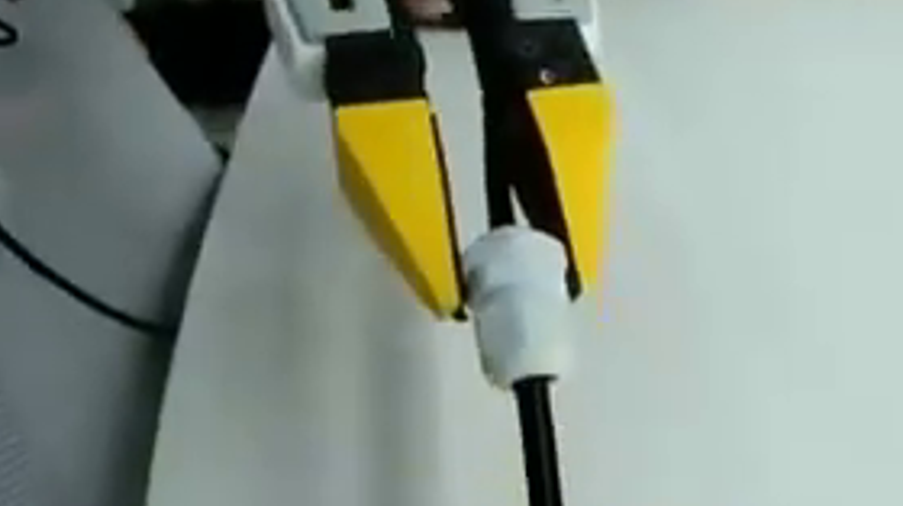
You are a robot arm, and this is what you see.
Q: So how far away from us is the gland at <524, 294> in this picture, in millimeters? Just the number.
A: 127
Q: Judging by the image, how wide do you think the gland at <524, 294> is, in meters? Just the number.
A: 0.018
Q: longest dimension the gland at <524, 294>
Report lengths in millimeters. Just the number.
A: 30
